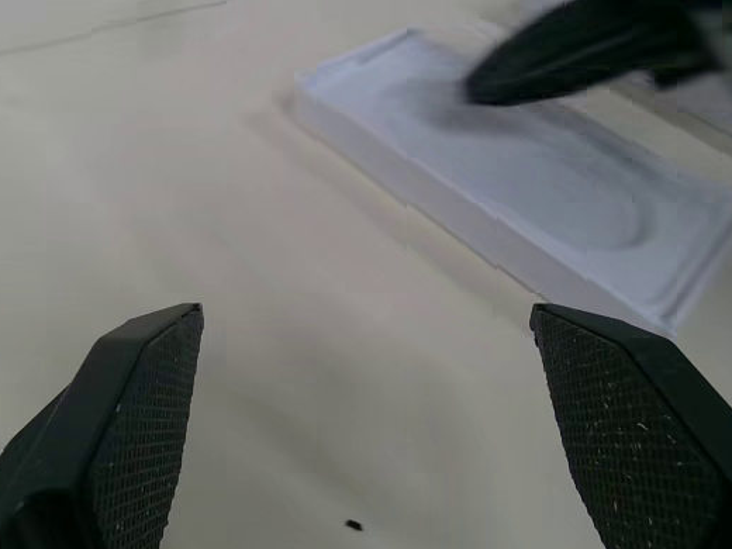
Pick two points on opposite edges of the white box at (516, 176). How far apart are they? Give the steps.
Real span ≈ 18.7 cm
Edge pixels: (319, 65), (706, 284)
Apparent span = √((706 − 319)² + (284 − 65)²) = 445 px
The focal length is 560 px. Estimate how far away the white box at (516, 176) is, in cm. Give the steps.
Distance = focal length × real span / apparent span = 560 × 18.7 / 445 = 23.5 cm
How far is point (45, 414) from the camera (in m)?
0.065
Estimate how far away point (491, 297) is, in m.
0.196
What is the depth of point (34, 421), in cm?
6.4
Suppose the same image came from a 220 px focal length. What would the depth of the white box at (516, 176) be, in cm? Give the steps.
Distance = focal length × real span / apparent span = 220 × 18.7 / 445 = 9.2 cm
